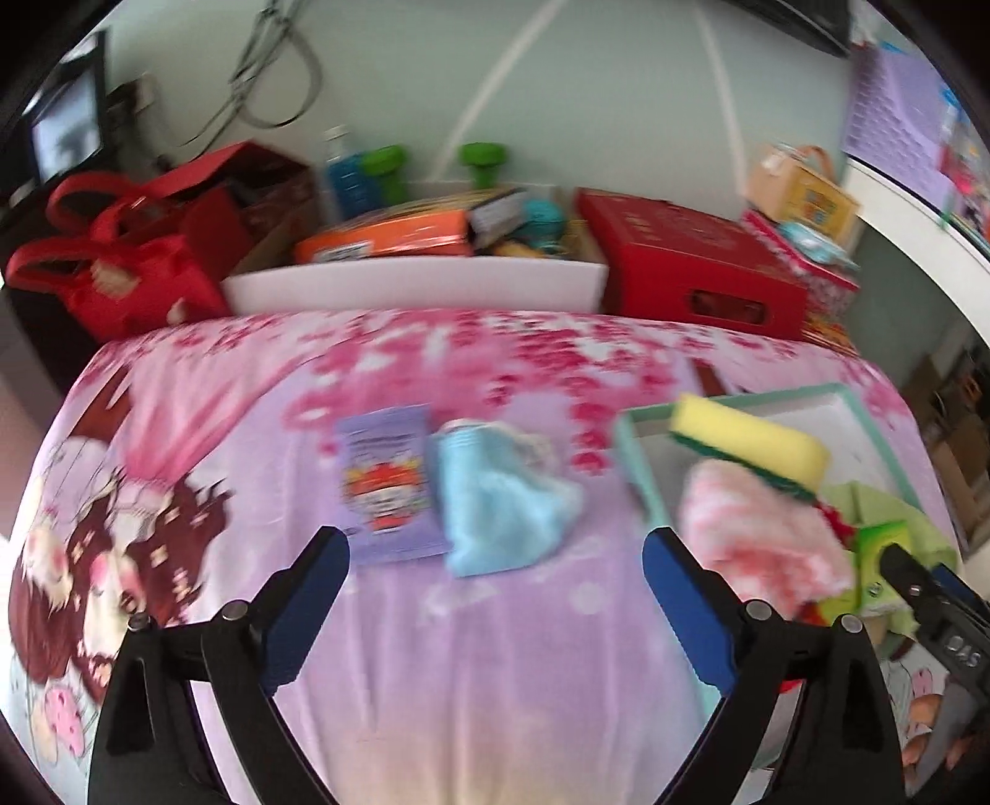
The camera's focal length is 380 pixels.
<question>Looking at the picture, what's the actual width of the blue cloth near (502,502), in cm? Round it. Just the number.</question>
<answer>7</answer>
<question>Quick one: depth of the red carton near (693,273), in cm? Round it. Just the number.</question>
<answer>39</answer>
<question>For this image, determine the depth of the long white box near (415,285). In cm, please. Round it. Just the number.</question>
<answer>34</answer>
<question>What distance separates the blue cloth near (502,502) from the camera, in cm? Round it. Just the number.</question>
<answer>20</answer>
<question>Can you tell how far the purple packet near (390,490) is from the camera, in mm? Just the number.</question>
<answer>198</answer>
